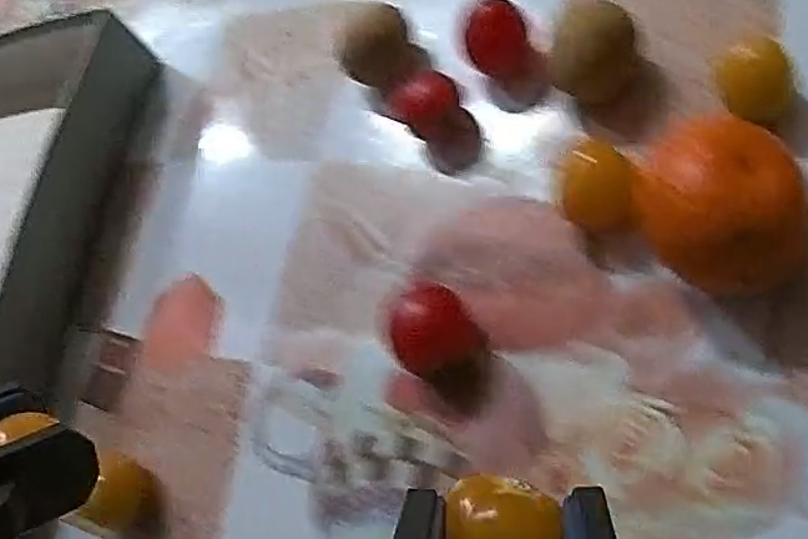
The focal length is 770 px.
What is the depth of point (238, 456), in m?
0.201
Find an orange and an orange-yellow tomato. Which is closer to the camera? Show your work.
Orange: pixel (721, 199), depth: about 15.0 cm
Orange-yellow tomato: pixel (596, 182), depth: about 17.5 cm
Compare the depths: 15.0 < 17.5
Closer: orange
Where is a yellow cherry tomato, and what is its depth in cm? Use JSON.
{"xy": [500, 530], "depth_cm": 11.1}
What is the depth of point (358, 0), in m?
0.242
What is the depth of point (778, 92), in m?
0.173
